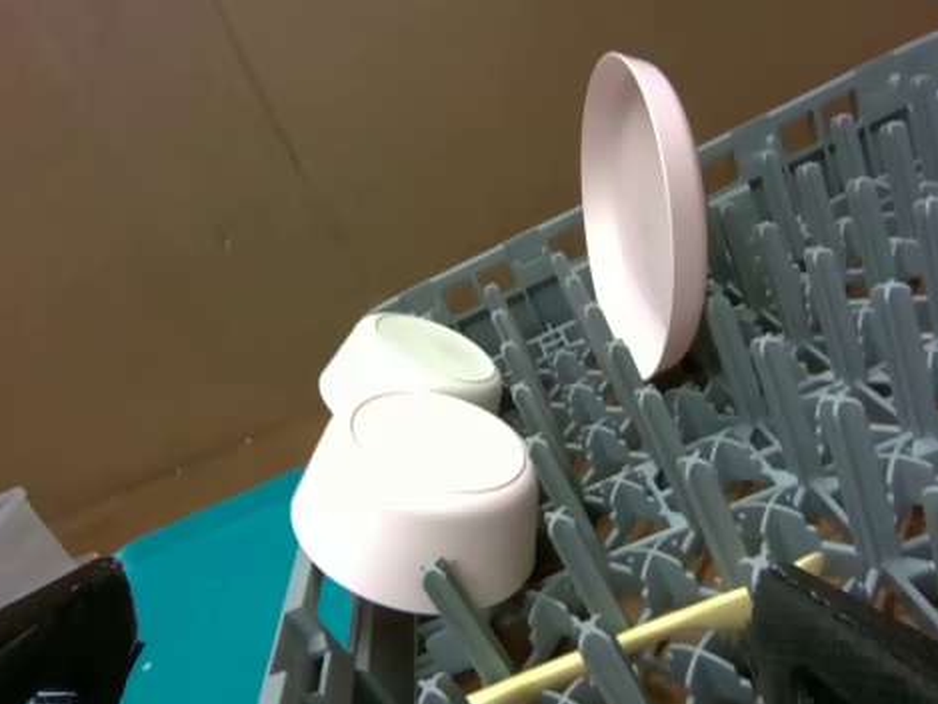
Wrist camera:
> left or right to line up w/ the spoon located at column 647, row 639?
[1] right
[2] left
[1] right
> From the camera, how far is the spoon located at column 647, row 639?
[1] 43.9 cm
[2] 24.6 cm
[2] 24.6 cm
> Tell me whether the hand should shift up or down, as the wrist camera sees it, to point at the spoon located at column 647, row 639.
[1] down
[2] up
[1] down
